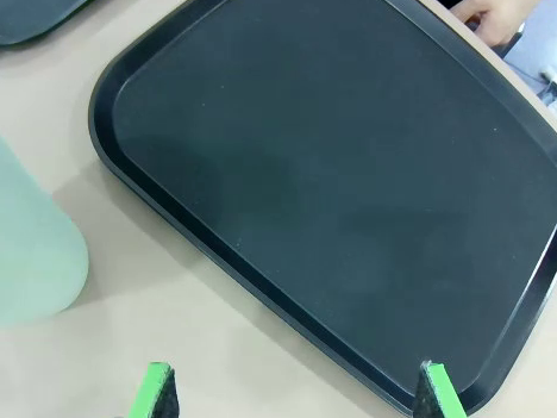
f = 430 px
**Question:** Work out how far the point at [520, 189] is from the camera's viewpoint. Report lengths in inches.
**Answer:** I'd say 12.2 in.

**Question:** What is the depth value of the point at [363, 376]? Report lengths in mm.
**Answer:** It's about 245 mm away.

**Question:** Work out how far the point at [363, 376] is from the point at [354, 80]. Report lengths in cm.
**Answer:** That's roughly 20.5 cm.

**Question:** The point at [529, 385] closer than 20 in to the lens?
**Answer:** Yes.

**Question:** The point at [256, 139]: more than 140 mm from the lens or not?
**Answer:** Yes.

